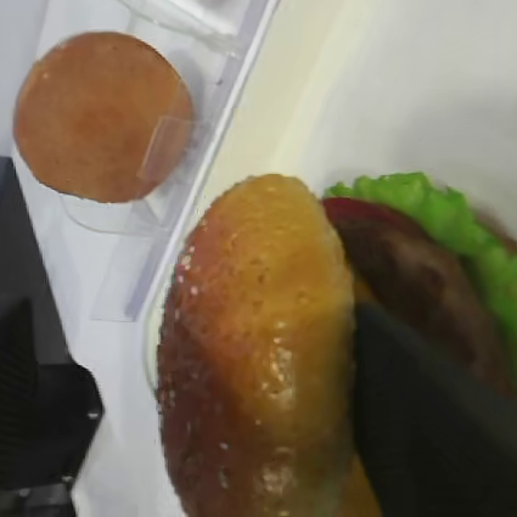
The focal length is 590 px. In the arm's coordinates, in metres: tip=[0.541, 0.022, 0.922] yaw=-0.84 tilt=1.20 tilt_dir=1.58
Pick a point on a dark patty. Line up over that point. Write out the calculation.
Dark patty: at (420, 286)
Spot straight below the gripper: (195, 328)
Offset right in the picture ≈ 0.004 m
Offset up in the picture ≈ 0.014 m
Picture right, in the arm's axes = (cos(yaw), sin(yaw)) = (cos(-0.84), sin(-0.84)) = (0.667, -0.745)
Picture up, in the arm's axes = (-sin(yaw), cos(yaw)) = (0.745, 0.667)
Move = offset right * picture right + offset up * picture up = 0.004 * (0.667, -0.745) + 0.014 * (0.745, 0.667) = (0.013, 0.006) m
New position = tip + move = (0.541, 0.022) + (0.013, 0.006) = (0.554, 0.028) m
Distance to move = sqrt(0.013^2 + 0.006^2) = 0.014 m
Lined up to begin with (within 0.02 m)? 0.014 < 0.02, so yes
